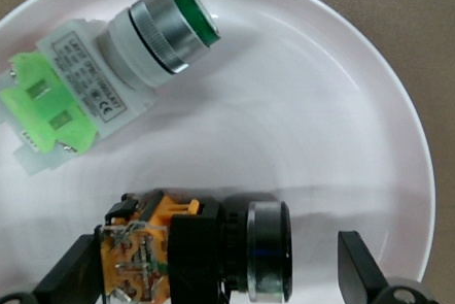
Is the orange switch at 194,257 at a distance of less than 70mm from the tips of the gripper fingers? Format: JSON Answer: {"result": true}
